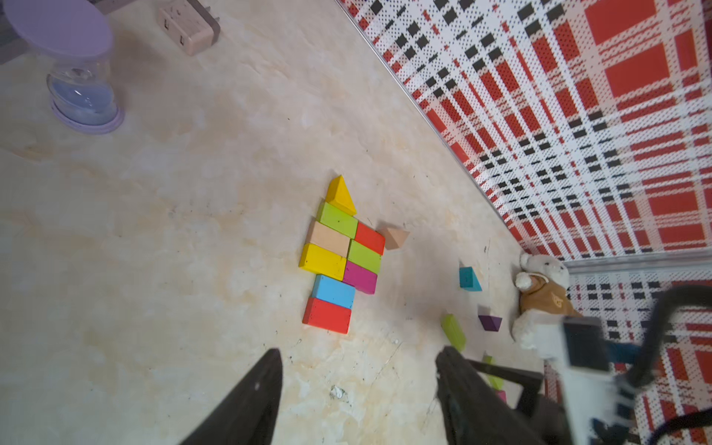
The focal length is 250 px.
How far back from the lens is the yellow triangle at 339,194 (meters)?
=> 0.347 meters
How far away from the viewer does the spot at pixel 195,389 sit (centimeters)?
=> 22.9 centimeters
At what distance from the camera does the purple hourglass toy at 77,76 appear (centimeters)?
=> 16.8 centimeters
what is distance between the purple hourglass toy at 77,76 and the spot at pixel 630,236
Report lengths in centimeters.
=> 110.1 centimeters
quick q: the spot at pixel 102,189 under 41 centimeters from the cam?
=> yes
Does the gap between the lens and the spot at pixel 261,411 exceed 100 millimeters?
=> no
